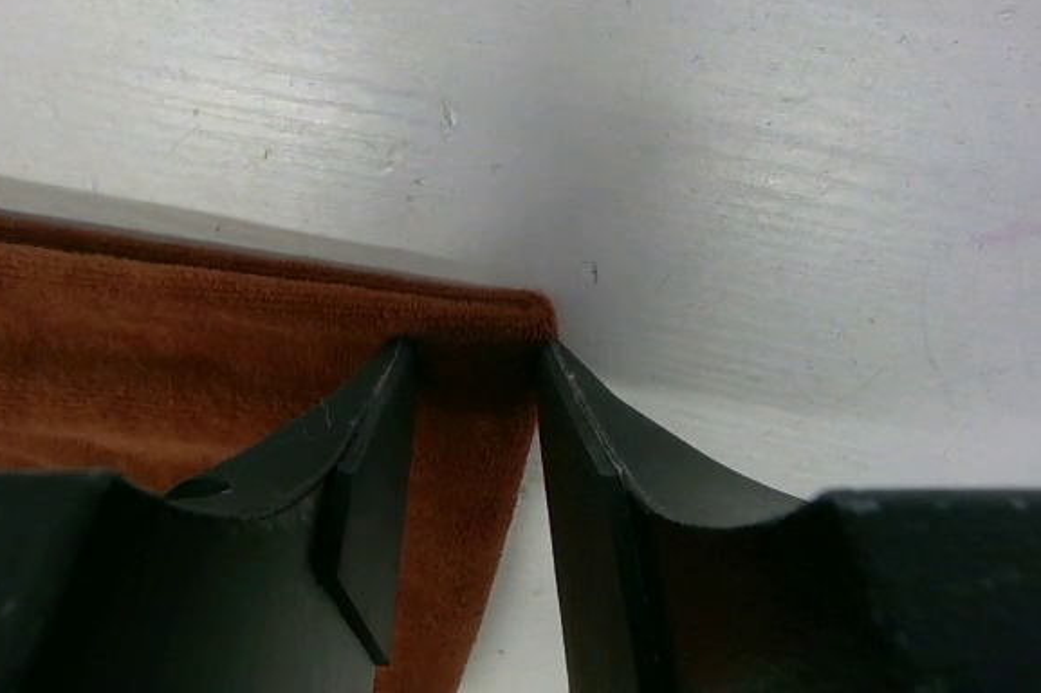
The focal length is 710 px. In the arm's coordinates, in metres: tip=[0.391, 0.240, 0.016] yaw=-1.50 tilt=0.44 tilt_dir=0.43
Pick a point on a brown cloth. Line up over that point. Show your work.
Brown cloth: pixel (53, 345)
Going straight down, the gripper lands at: (475, 356)
Offset right in the picture ≈ -0.095 m
Offset up in the picture ≈ -0.003 m
Picture right, in the arm's axes = (cos(yaw), sin(yaw)) = (cos(-1.50), sin(-1.50)) = (0.071, -0.997)
Picture up, in the arm's axes = (-sin(yaw), cos(yaw)) = (0.997, 0.071)
Move = offset right × picture right + offset up × picture up = -0.095 × (0.071, -0.997) + (-0.003) × (0.997, 0.071) = (-0.010, 0.095) m
New position = tip + move = (0.391, 0.240) + (-0.010, 0.095) = (0.381, 0.335) m
Distance to move = √((-0.010)² + 0.095²) = 0.096 m
Already lined up (within 0.02 m)? 0.096 ≥ 0.02, so no
